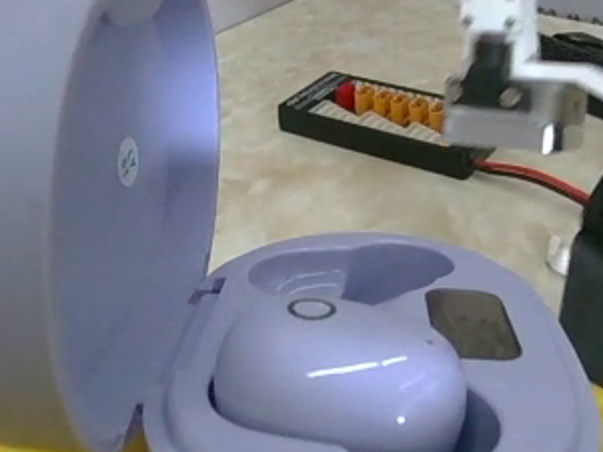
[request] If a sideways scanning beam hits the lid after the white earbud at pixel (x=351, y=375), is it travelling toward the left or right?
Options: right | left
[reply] left
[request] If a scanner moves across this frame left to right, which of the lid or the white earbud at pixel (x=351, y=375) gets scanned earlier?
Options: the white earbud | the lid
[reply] the lid
